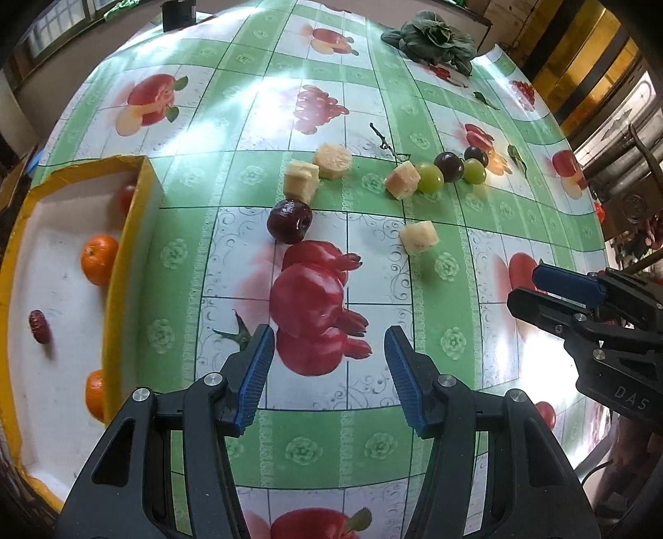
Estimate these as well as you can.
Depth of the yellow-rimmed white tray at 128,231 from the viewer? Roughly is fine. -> That's 5 in.
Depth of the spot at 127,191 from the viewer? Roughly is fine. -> That's 5 in.
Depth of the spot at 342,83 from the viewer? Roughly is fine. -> That's 10 in.
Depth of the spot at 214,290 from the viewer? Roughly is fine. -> That's 6 in.
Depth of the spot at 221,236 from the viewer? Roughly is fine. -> That's 7 in.
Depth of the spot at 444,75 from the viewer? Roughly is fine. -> That's 12 in.
